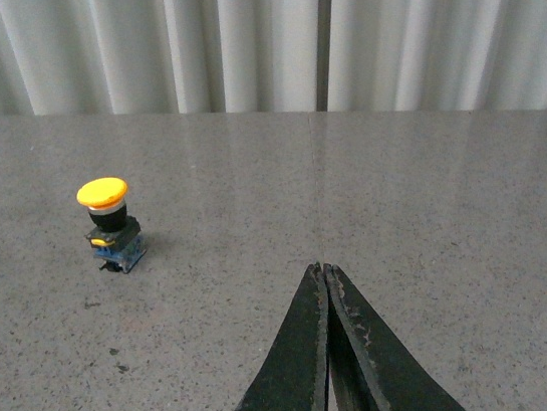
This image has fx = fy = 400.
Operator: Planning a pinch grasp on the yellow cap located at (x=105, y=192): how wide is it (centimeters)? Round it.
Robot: approximately 4 centimeters
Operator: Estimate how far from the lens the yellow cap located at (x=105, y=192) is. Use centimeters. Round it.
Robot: approximately 32 centimeters
